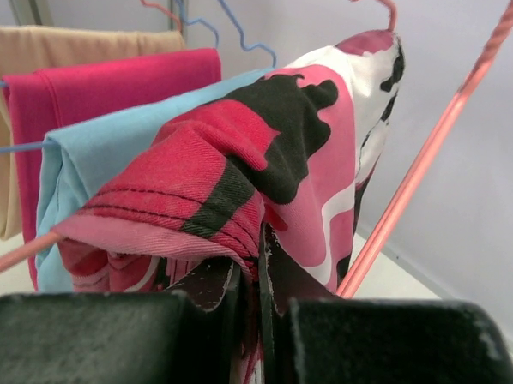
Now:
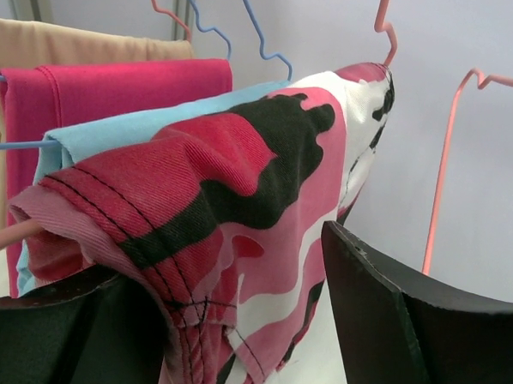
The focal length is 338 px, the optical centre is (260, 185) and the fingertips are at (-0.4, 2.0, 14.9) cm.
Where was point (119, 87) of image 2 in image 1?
[112, 84]
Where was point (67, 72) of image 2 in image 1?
[62, 74]
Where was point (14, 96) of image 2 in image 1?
[16, 100]
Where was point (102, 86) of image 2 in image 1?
[95, 84]
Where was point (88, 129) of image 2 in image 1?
[83, 129]
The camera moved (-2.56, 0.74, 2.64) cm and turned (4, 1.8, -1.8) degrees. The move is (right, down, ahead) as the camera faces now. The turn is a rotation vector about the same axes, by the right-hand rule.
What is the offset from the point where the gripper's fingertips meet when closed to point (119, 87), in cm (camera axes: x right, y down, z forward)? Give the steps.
Match in image 1: (112, 84)
Lens distortion: small
Without the rotation = (112, 84) rotated by (-4, -1.8, 1.8) degrees = (105, 103)
Shift in y = 103 - 87 = 16 px
Pixels from centre = 103 - 185 = -82 px
Depth = (focal length · move down - pixels from centre · move ahead) / shift = (338 · 0.74 - (-82) · 2.64) / 16 = (250.12 - (-216.48)) / 16 = 466.6 / 16 = 29.2 cm
Right of the camera ≈ -12.3 cm
Down from the camera ≈ -8.5 cm
From the fingertips = (right, down, depth) - fingertips = (-12.3, -8.5, 29.2) - (-0.4, 2.0, 14.9) = (-11.9, -10.5, 14.3) cm
Between the fingers? no
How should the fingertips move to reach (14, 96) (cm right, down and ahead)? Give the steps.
Match in image 1: (16, 100)
Lens distortion: small
Without the rotation = (16, 100) rotated by (-4, -1.8, 1.8) degrees = (6, 115)
Shift in y = 115 - 96 = 19 px
Pixels from centre = 115 - 185 = -70 px
Depth = (focal length · move down - pixels from centre · move ahead) / shift = (338 · 0.74 - (-70) · 2.64) / 19 = (250.12 - (-184.8)) / 19 = 434.92 / 19 = 22.9 cm
Right of the camera ≈ -17.0 cm
Down from the camera ≈ -6.1 cm
From the fingertips = (right, down, depth) - fingertips = (-17.0, -6.1, 22.9) - (-0.4, 2.0, 14.9) = (-16.6, -8.1, 8.0) cm
Between the fingers? no
